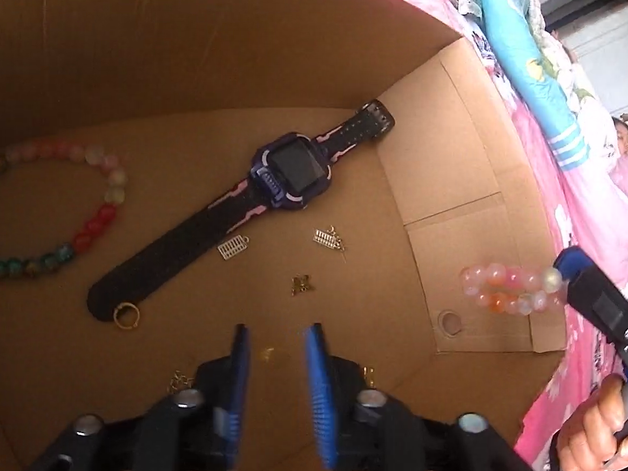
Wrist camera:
- If a marble started at the cardboard box at (179, 55) and rolled straight toward the left edge of the photo, would it cross the photo's centre line?
- No.
- To approach the cardboard box at (179, 55), should a gripper at the image's centre head left or right in the picture?
- Left.
